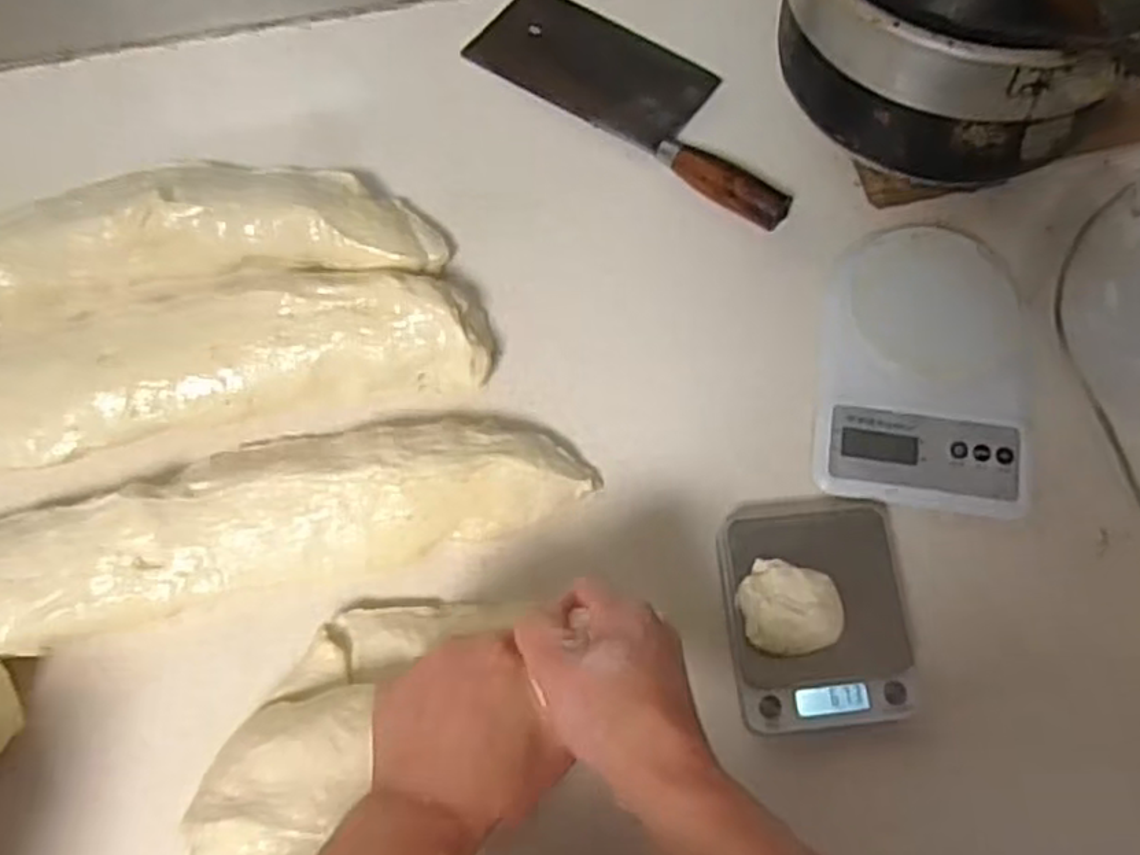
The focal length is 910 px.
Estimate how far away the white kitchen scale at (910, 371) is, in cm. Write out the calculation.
Edge pixels: (925, 225), (925, 508)
Real size ≈ 19.7 cm
Apparent size = 508 - 225 = 283 px
Distance = focal length * real size / apparent size = 910 * 19.7 / 283 = 63.3 cm
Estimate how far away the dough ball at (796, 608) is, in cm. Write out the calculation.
Edge pixels: (735, 608), (844, 608)
Real size ≈ 6.4 cm
Apparent size = 844 - 735 = 109 px
Distance = focal length * real size / apparent size = 910 * 6.4 / 109 = 53.4 cm
